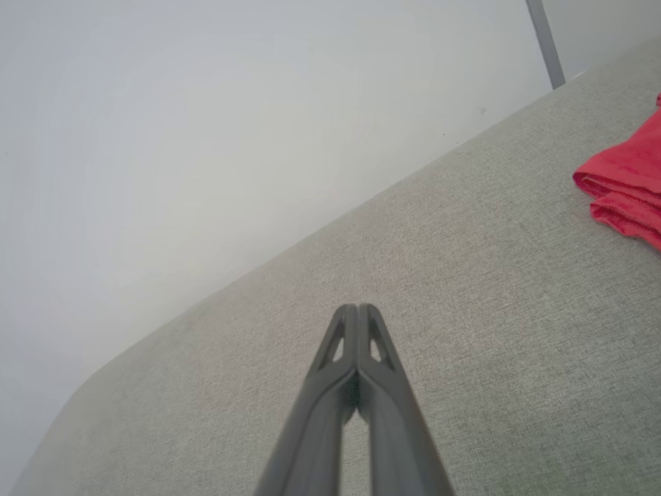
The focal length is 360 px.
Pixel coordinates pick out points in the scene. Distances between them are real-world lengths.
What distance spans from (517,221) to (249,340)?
259 mm

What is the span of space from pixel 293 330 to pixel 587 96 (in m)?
0.34

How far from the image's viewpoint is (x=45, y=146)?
61.0 centimetres

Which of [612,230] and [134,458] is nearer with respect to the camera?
[612,230]

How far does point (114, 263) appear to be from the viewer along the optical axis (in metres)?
0.74

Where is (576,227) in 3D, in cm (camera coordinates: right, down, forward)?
(15.4, -1.3, 21.7)

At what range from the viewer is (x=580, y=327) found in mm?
175

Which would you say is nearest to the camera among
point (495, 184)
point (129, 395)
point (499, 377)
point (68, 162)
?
point (499, 377)

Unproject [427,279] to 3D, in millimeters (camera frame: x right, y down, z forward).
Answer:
(72, 23, 263)

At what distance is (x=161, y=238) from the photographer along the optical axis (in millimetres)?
702

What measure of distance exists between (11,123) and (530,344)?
0.77m

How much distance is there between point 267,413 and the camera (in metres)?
0.27

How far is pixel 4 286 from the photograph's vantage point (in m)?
0.78

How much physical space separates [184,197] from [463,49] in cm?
50.5

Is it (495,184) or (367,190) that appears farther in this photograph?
(367,190)

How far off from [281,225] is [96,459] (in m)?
0.42

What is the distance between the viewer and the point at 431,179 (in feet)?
1.23

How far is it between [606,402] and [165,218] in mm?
684

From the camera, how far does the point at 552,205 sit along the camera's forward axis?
9.50 inches

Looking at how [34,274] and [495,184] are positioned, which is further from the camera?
[34,274]

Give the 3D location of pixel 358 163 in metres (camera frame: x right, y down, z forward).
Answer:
(0.047, -0.139, 0.602)

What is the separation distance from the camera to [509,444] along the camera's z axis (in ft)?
0.53

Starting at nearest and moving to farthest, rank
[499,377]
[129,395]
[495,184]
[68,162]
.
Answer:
1. [499,377]
2. [495,184]
3. [129,395]
4. [68,162]
